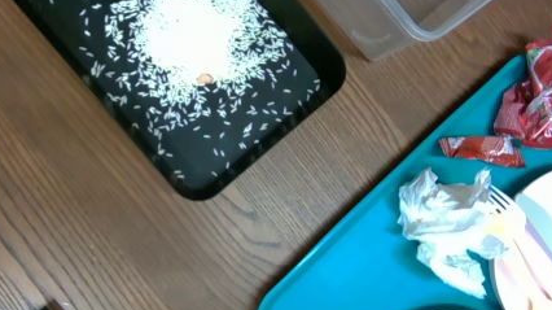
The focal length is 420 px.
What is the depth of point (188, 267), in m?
0.394
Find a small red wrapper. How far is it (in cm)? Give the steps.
Location: (494, 149)
Edge pixels: (443, 151), (520, 151)
Apparent span = 520 - 443 = 77 px
Real span: about 7.5 cm
Depth = focal length * real span / apparent span = 420 * 7.5 / 77 = 40.9 cm
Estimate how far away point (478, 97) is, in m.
0.403
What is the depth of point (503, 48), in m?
0.419
